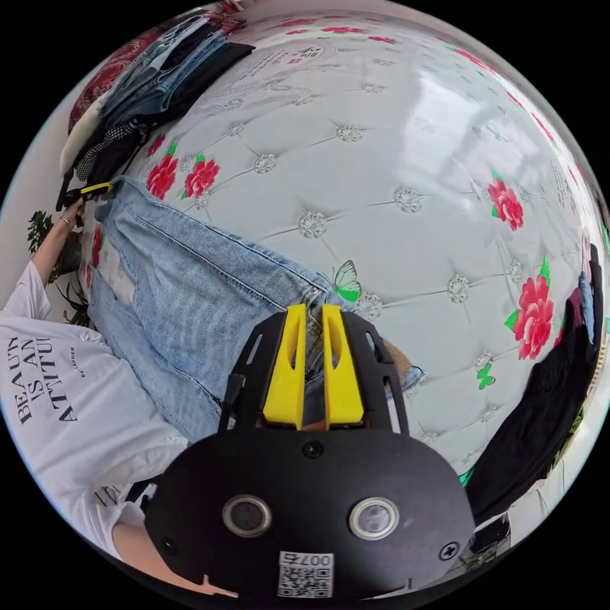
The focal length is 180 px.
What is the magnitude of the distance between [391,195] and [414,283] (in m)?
0.119

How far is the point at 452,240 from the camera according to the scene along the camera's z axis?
178 mm

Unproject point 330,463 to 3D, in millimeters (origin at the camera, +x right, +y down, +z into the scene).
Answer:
(7, 44, 41)

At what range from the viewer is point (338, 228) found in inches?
8.34

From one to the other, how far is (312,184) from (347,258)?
116mm

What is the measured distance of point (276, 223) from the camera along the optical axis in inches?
9.04

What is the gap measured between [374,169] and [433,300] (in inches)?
7.53

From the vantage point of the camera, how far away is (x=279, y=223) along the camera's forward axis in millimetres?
228

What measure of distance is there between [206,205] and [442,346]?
1.420ft

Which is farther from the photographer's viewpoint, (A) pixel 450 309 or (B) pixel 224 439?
(A) pixel 450 309

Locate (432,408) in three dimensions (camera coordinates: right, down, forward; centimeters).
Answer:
(19.4, 15.0, 21.4)

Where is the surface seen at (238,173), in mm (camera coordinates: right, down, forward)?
(-114, -227, 231)

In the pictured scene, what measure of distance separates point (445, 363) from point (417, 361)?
0.152ft

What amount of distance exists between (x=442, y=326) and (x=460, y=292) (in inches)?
2.07

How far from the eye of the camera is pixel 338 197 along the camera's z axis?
0.674 ft

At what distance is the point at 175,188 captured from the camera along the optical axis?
0.876ft

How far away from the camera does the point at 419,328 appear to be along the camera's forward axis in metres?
0.206

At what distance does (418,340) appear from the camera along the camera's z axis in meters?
0.208

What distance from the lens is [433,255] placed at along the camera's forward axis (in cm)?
18.8

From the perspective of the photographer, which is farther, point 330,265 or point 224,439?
point 330,265
